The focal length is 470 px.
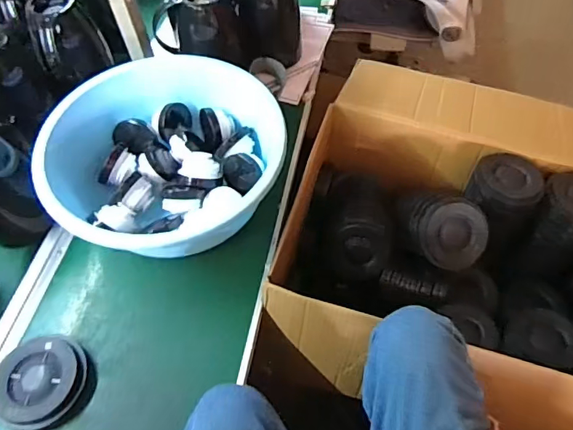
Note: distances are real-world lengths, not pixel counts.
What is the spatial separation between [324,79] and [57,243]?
138.6 cm

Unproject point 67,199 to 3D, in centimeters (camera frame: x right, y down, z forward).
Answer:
(-32.8, -2.4, 72.8)

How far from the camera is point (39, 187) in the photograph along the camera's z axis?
0.685 m

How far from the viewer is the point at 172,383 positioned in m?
0.670

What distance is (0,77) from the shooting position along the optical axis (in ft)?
2.591

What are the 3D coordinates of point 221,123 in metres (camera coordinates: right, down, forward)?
(-0.116, -0.165, 0.849)

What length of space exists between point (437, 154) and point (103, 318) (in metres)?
0.678

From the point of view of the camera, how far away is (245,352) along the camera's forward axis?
0.687 m

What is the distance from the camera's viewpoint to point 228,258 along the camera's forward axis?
0.759 metres

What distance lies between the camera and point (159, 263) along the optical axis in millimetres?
762

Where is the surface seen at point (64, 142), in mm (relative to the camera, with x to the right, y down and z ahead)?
(-346, -114, 755)

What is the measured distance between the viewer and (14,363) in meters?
0.673

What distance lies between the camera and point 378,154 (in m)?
0.982

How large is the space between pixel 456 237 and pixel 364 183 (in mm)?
248

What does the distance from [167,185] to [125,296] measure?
0.196 meters

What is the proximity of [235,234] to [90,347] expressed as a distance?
0.264m

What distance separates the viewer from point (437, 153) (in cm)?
93.6

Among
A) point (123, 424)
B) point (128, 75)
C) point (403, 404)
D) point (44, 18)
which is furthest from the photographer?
point (128, 75)

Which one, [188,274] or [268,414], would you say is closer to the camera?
[268,414]

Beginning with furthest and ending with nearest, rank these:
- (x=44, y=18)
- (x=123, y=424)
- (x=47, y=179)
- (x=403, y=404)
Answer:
(x=44, y=18) > (x=47, y=179) > (x=123, y=424) > (x=403, y=404)

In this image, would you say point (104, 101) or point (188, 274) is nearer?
point (188, 274)

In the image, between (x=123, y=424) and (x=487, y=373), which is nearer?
(x=123, y=424)

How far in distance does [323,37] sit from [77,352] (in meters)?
0.779
